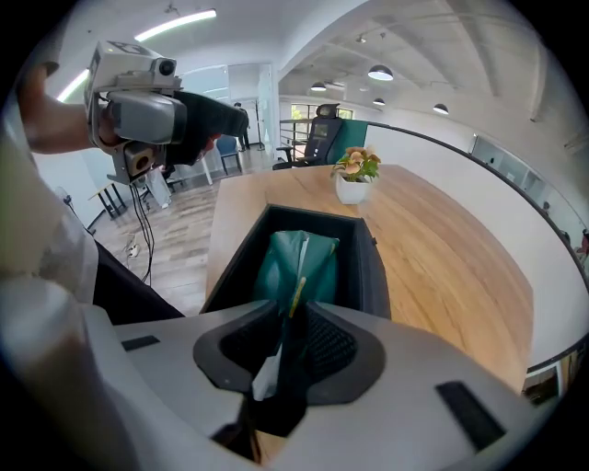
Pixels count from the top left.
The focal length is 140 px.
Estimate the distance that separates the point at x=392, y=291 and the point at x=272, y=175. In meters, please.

0.508 meters

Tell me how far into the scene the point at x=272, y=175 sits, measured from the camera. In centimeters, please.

50.3 centimeters

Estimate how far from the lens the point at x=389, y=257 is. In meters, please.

0.235 meters

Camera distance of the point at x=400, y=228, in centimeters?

29.4 centimeters

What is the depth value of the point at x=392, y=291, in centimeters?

18.7 centimeters

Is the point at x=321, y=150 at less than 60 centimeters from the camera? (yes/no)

no

